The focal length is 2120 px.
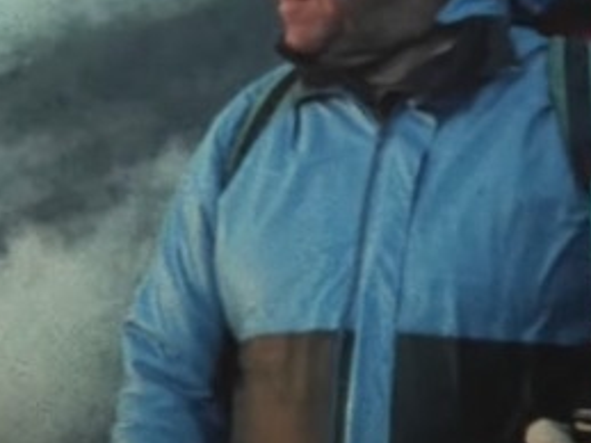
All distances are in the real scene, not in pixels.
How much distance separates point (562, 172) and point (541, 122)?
69 mm

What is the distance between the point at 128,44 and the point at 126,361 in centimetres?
42

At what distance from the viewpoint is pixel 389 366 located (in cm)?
224

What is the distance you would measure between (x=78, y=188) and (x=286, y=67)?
29cm

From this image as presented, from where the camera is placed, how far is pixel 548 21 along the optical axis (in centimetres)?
243

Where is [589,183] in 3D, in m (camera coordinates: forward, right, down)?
(2.28, 0.32, -0.04)

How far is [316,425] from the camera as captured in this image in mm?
2267

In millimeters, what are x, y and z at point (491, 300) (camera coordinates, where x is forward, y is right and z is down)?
(2261, 210, 84)

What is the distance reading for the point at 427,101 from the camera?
93.1 inches

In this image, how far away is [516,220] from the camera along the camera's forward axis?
2287 millimetres

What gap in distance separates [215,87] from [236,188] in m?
0.20

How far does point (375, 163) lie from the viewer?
2.34 m

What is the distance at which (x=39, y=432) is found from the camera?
254 centimetres

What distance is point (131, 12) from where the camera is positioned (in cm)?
262

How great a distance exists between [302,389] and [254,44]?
52 centimetres

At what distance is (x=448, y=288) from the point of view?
2.25 m

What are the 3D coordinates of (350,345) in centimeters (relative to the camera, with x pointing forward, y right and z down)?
(226, 6, 13)

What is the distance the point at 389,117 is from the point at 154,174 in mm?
354
